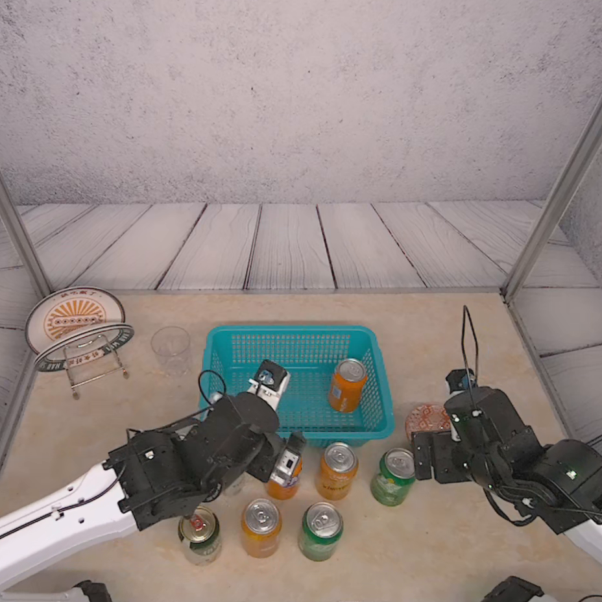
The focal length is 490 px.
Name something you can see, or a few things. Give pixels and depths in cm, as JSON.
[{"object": "green can", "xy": [392, 483], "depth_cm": 81.6}, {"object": "wire plate stand", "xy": [88, 357], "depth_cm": 105.2}, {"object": "decorated plate on stand", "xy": [61, 316], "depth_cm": 98.5}]
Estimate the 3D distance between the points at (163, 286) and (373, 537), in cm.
76.6
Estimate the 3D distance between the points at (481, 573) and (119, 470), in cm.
66.7
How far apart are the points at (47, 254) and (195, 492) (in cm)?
88.5
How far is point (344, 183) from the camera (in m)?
1.038
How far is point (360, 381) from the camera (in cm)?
93.6
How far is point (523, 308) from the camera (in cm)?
122.9
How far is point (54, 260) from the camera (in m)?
1.196
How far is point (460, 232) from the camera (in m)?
1.140
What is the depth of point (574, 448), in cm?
49.7
